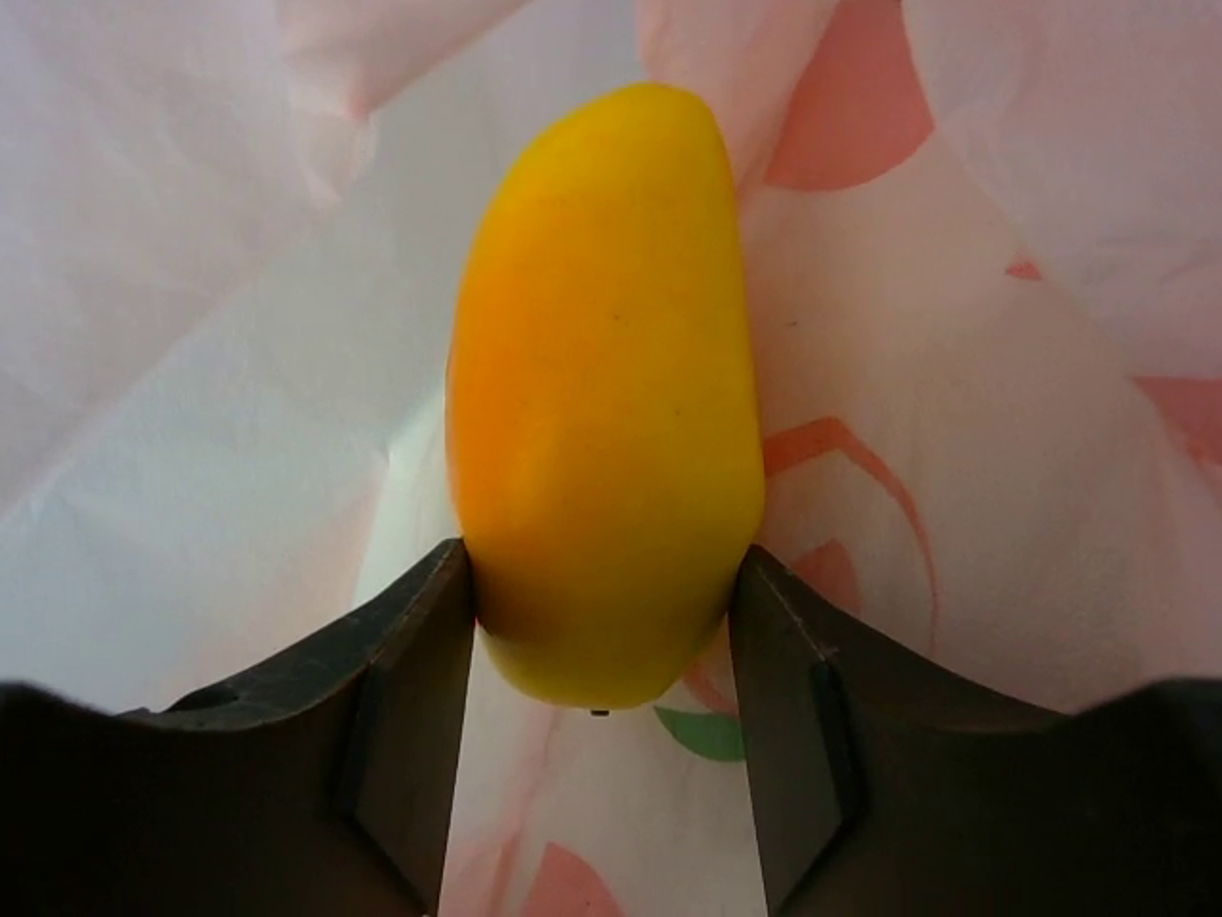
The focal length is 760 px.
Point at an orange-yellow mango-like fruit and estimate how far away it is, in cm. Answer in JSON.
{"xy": [604, 457], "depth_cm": 12.2}
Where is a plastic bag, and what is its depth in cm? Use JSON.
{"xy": [982, 191], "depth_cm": 13.5}
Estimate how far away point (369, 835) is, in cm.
8.2
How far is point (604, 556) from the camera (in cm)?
12.4
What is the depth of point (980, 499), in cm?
12.9
